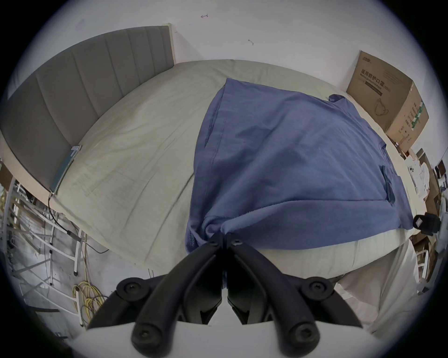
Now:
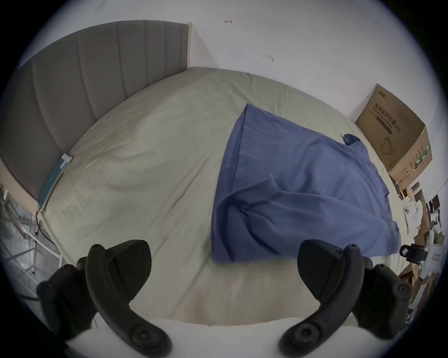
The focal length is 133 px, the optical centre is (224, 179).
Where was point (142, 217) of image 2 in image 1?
[140, 161]
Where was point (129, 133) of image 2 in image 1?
[129, 116]
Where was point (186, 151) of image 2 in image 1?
[175, 116]
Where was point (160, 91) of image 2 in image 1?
[152, 85]
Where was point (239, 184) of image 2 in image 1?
[218, 127]
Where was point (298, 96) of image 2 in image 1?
[281, 71]
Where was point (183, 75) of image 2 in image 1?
[171, 70]
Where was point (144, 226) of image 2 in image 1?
[141, 167]
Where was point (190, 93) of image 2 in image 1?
[178, 81]
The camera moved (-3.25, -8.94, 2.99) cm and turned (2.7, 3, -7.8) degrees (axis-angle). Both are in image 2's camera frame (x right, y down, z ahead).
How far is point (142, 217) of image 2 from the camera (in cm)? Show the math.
Match in image 1: (140, 161)
Lens distortion: too large to triangulate
Depth ≈ 15.2 cm
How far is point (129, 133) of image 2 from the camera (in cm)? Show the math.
Match in image 1: (129, 116)
Lens distortion: too large to triangulate
Depth ≈ 24.2 cm
